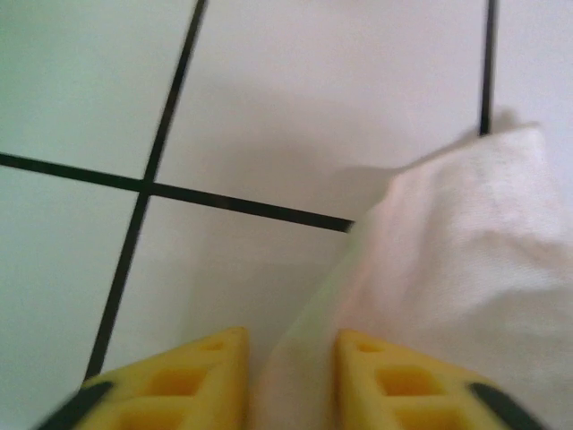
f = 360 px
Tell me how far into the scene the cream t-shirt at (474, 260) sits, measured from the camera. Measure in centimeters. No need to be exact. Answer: 10 cm.
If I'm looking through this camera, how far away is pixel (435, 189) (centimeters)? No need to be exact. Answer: 11 cm.
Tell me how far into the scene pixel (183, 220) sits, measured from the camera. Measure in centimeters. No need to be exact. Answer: 10 cm.
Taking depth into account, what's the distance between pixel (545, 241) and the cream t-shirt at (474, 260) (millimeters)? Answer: 23 mm.
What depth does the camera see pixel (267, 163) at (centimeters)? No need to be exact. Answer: 11 cm.
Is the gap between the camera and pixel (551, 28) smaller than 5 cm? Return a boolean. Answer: False
